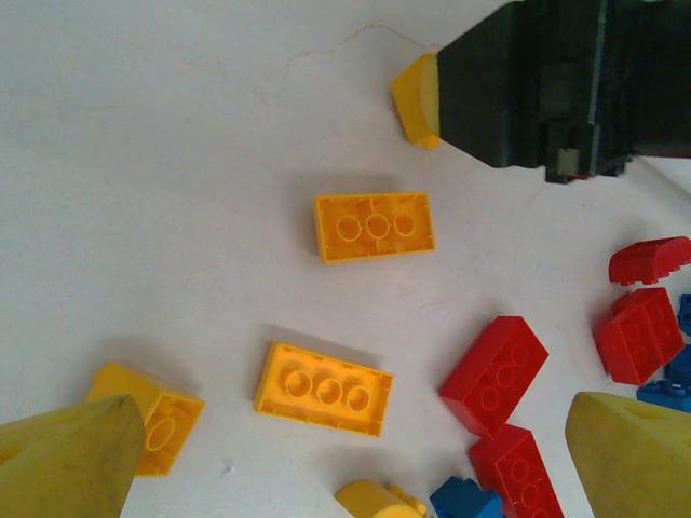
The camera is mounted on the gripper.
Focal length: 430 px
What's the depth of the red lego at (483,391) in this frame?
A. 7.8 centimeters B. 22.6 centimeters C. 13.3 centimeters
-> B
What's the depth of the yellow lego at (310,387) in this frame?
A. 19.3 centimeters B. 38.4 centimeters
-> A
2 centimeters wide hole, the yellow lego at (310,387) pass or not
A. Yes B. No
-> B
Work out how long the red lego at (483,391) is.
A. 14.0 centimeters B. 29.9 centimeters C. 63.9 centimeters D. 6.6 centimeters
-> D
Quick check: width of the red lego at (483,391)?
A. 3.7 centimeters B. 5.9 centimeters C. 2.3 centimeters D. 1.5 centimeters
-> A
